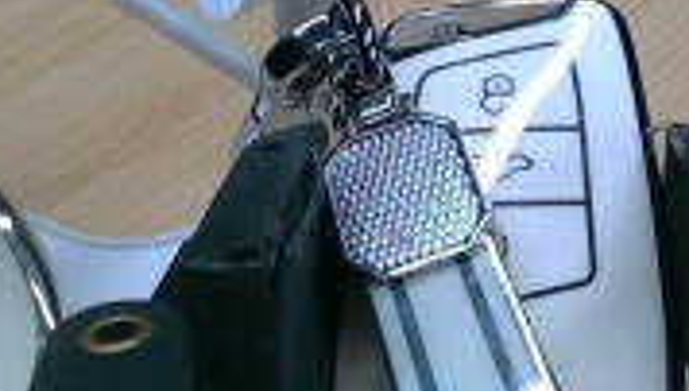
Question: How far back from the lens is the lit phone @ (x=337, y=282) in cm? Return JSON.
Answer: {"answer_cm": null}

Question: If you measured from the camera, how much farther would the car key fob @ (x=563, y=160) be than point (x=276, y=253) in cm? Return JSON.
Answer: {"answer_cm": 2.8}

